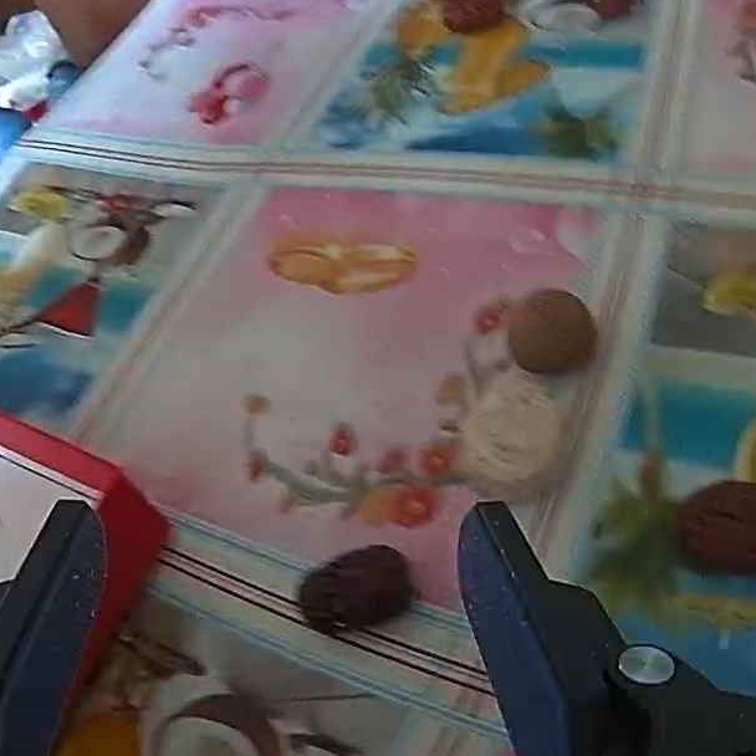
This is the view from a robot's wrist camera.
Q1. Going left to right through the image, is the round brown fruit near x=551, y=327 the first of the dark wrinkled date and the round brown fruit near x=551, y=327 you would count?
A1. no

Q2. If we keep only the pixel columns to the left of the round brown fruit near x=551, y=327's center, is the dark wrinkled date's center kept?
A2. yes

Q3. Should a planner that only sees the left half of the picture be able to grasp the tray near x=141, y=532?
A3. yes

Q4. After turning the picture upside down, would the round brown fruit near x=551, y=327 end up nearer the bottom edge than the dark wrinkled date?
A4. yes

